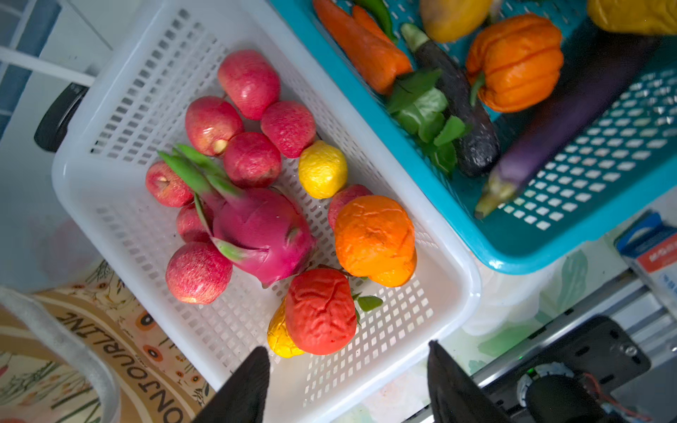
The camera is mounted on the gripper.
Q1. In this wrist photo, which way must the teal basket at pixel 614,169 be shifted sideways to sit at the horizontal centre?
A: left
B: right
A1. A

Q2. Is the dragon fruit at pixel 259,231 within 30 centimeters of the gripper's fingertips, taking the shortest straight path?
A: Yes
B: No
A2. A

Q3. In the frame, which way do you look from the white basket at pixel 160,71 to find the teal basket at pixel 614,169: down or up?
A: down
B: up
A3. A

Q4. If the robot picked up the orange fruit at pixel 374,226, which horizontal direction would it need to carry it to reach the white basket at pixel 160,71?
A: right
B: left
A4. B

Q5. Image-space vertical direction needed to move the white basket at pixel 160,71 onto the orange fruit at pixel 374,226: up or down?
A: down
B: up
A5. A

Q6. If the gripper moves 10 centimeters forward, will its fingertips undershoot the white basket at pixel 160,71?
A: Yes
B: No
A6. A

